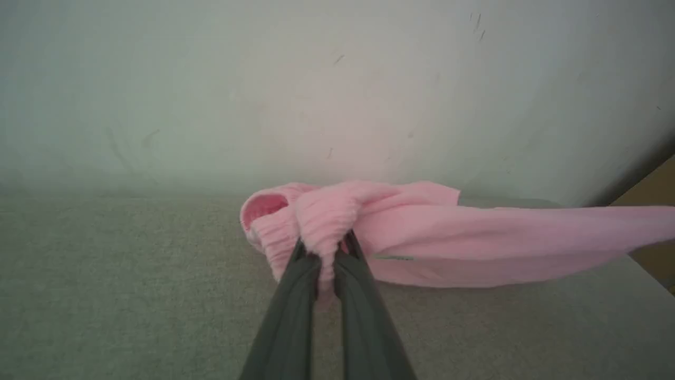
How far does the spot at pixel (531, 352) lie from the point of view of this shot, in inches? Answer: 8.9 inches.
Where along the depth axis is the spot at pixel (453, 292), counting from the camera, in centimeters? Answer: 26.1 centimeters.
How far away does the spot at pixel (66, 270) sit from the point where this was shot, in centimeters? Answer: 18.4 centimeters.
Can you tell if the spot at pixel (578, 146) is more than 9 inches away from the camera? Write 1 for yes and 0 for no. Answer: 1
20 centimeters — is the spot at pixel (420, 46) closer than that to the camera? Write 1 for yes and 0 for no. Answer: 0
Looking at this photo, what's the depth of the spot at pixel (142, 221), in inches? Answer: 9.2 inches.
